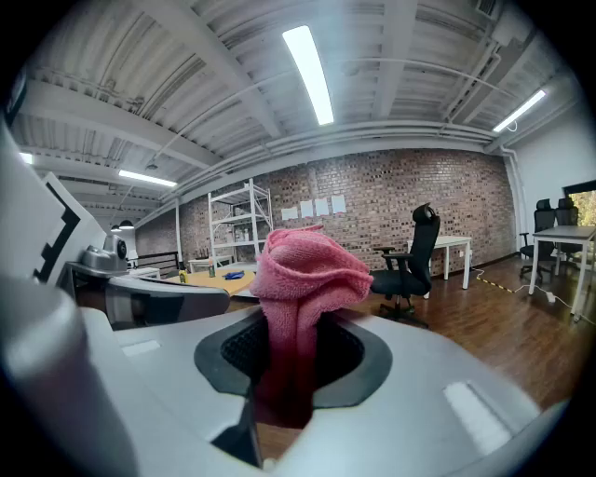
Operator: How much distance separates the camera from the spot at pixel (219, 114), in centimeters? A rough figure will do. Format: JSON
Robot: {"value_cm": 158}
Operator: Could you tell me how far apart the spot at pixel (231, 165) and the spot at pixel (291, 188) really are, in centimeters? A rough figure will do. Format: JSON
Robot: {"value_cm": 131}
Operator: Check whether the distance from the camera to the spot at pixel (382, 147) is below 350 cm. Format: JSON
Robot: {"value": true}
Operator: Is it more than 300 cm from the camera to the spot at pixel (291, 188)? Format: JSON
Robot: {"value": false}
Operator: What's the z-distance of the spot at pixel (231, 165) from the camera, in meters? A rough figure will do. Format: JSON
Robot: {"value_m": 2.47}
